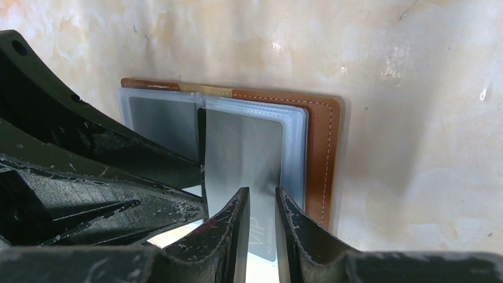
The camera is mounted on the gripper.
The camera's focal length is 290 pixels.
Q1. What distance is the brown card holder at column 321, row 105 from the robot's fingertips, in mm? No need to be exact.
A1. The gap from the gripper tips to the brown card holder is around 54 millimeters.

